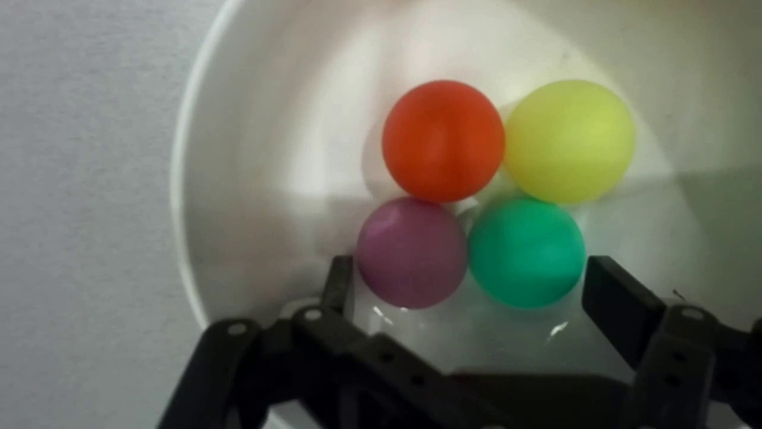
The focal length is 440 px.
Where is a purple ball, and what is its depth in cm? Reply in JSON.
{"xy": [412, 252], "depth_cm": 14.9}
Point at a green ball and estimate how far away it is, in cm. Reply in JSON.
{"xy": [527, 252], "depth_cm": 14.9}
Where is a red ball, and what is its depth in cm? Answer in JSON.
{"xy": [443, 142], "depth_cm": 13.2}
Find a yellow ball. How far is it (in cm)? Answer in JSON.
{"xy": [570, 142], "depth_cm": 13.6}
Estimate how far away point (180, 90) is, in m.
0.168
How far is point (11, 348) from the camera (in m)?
0.210
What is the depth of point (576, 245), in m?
0.151
